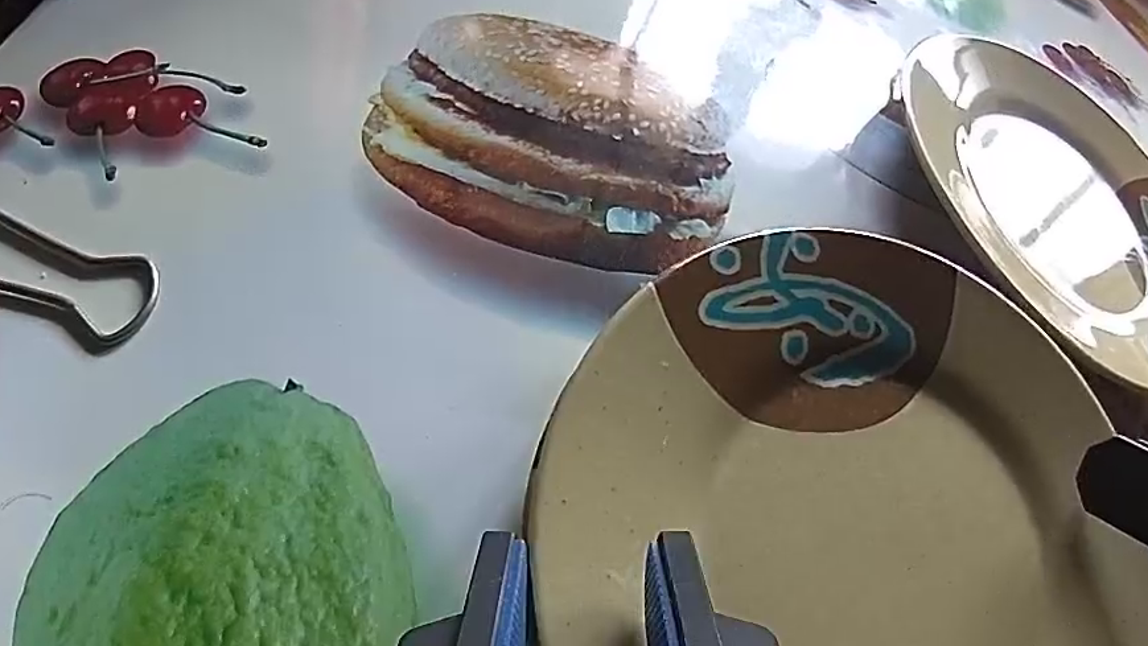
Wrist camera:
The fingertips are 1.8 cm off the table.
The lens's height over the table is 14.4 cm.
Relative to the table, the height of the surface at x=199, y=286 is 0.0 cm.
